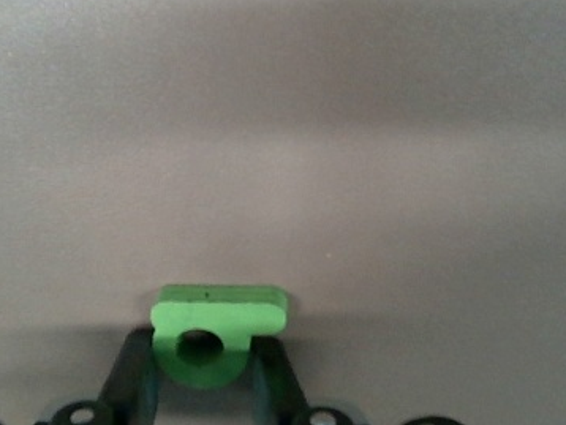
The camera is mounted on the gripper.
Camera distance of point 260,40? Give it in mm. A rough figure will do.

approx. 132 millimetres

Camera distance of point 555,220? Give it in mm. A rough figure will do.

approx. 146 millimetres

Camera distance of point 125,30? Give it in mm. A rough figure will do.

approx. 132 millimetres

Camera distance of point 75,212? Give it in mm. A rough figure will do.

approx. 147 millimetres

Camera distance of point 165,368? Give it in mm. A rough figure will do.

approx. 154 millimetres

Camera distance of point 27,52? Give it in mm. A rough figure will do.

approx. 134 millimetres

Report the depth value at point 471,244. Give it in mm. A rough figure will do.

approx. 149 millimetres

